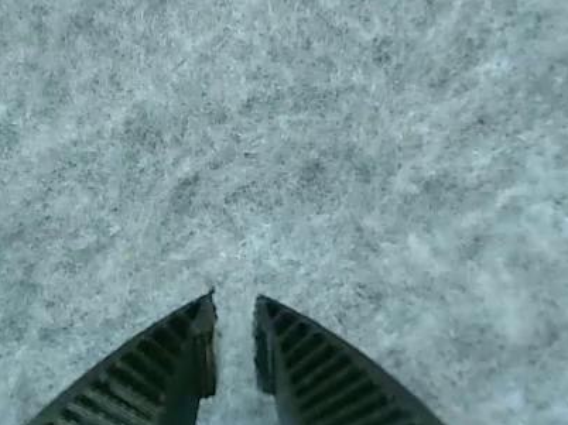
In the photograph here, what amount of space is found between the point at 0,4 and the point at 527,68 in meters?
0.121

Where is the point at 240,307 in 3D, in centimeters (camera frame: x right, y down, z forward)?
(-0.9, 2.0, 13.6)

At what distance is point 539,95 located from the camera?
0.414ft

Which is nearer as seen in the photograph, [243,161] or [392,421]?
[392,421]

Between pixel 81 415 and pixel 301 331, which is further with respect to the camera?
pixel 301 331

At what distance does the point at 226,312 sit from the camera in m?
0.137

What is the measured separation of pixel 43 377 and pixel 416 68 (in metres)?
0.108

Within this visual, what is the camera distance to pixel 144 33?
0.145m

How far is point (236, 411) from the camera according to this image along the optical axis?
0.443ft

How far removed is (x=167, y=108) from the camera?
143 millimetres

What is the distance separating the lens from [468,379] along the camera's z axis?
4.97 inches

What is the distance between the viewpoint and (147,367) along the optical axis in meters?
0.103

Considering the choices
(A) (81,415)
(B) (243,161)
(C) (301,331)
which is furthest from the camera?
(B) (243,161)

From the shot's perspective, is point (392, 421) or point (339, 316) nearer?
point (392, 421)

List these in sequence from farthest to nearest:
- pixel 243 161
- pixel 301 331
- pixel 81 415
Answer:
pixel 243 161, pixel 301 331, pixel 81 415

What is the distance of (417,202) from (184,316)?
5.2cm

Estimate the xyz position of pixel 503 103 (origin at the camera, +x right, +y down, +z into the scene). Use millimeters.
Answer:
(43, -21, 127)

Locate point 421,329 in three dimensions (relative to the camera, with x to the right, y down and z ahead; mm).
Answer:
(27, 23, 128)

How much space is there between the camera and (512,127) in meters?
0.127

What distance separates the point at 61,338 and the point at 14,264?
21mm

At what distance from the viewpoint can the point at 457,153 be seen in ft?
0.422

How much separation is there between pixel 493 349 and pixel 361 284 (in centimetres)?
2.8

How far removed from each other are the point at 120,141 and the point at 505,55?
0.273ft
